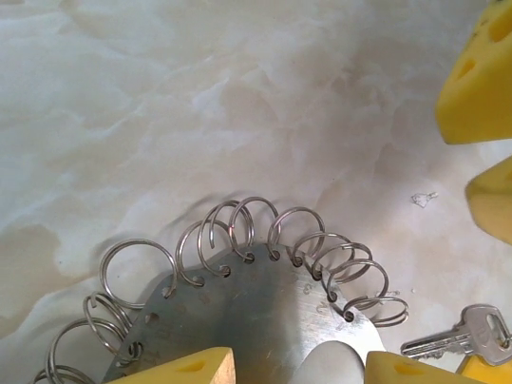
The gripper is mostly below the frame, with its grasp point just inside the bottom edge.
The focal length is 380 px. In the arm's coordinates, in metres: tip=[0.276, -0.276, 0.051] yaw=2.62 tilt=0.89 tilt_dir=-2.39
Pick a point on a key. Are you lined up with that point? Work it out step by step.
Key: at (456, 340)
Spot straight below the gripper: (262, 371)
Gap right in the image ≈ 0.081 m
Gap up in the image ≈ 0.013 m
Image right, in the arm's axes = (cos(yaw), sin(yaw)) = (cos(2.62), sin(2.62)) = (-0.867, 0.498)
Image up, in the arm's axes = (-sin(yaw), cos(yaw)) = (-0.498, -0.867)
Move = gap right × image right + gap up × image up = 0.081 × (-0.867, 0.498) + 0.013 × (-0.498, -0.867) = (-0.077, 0.029) m
Goal = tip + move = (0.276, -0.276) + (-0.077, 0.029) = (0.199, -0.247) m
Length of the move = √((-0.077)² + 0.029²) = 0.082 m
Lined up (within 0.02 m)? 0.082 ≥ 0.02, so no
